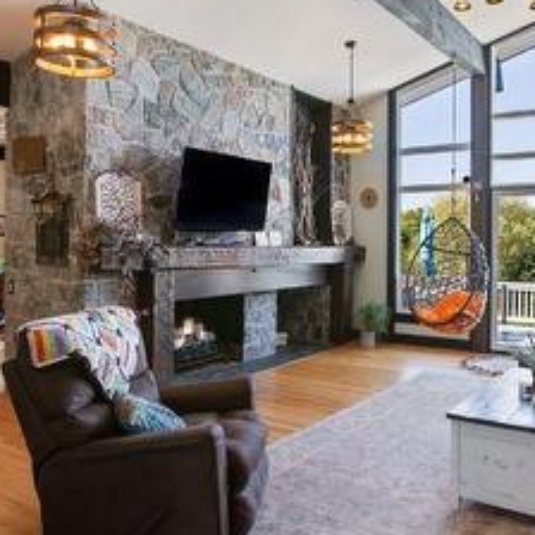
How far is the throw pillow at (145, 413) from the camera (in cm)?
242.8
